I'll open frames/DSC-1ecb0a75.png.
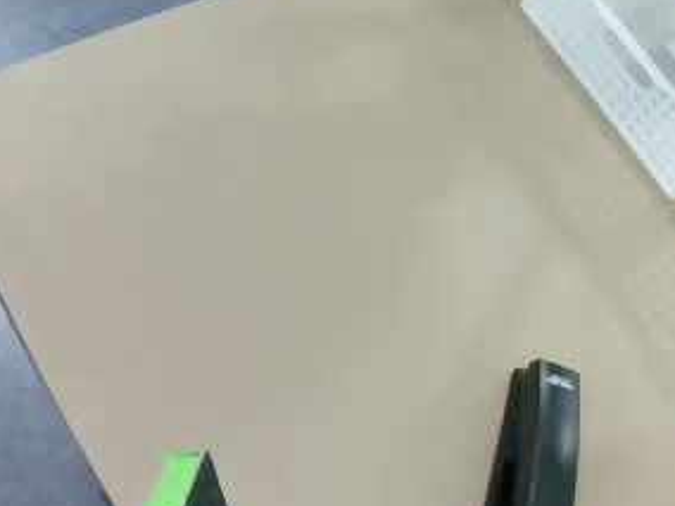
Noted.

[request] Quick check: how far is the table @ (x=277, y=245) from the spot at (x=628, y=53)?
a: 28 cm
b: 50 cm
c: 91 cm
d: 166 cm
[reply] a
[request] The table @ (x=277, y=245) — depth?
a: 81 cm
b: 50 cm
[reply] b
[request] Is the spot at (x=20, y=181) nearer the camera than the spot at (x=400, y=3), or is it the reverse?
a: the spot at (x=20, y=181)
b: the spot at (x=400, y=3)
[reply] a
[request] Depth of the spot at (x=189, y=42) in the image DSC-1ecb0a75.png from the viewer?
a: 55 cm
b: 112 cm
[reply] a
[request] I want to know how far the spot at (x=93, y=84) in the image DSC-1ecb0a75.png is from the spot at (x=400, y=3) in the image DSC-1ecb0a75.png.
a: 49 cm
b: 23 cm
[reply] b
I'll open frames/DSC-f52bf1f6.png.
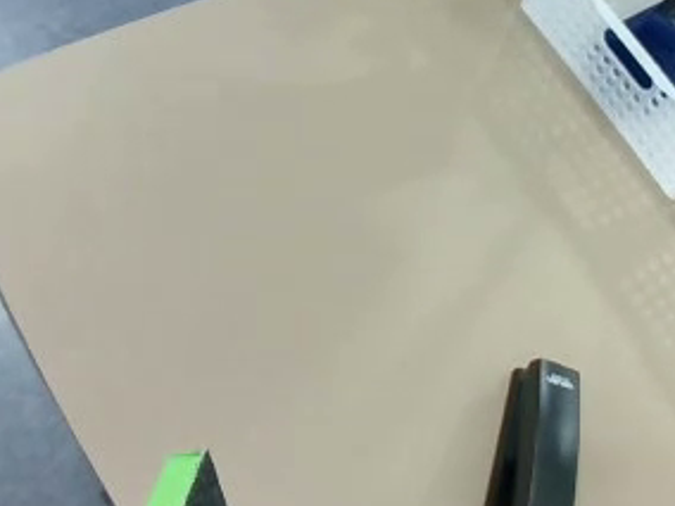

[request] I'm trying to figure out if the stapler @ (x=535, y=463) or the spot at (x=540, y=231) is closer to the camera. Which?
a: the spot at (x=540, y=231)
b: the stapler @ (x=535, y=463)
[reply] b
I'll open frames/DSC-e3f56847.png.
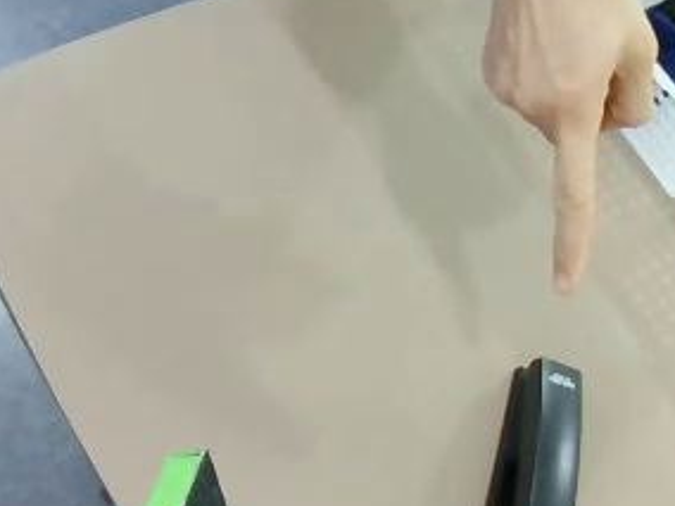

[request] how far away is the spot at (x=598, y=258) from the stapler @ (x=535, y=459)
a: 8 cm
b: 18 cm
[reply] b
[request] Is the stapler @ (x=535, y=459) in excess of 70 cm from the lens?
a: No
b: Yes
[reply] a
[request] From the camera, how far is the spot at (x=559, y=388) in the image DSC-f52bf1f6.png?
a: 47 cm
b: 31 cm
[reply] a
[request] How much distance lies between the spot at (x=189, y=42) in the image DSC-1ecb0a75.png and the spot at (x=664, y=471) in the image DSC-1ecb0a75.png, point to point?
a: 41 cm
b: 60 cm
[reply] a
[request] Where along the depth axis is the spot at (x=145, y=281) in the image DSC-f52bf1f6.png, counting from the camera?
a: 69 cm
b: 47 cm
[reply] b
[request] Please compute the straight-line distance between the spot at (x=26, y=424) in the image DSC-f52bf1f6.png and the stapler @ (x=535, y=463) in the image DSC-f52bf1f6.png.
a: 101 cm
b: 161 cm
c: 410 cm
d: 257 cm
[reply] a
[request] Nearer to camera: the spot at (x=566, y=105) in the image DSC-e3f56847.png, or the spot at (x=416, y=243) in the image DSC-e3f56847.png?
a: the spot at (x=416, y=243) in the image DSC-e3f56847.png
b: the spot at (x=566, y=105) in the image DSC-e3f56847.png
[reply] b
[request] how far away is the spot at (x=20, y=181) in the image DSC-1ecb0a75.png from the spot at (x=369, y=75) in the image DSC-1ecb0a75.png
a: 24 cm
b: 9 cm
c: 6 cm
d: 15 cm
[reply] a
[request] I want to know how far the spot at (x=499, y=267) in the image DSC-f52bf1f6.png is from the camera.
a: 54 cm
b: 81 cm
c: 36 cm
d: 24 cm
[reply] a
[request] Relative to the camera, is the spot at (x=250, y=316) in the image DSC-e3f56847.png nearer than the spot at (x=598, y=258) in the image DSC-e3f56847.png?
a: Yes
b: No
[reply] a
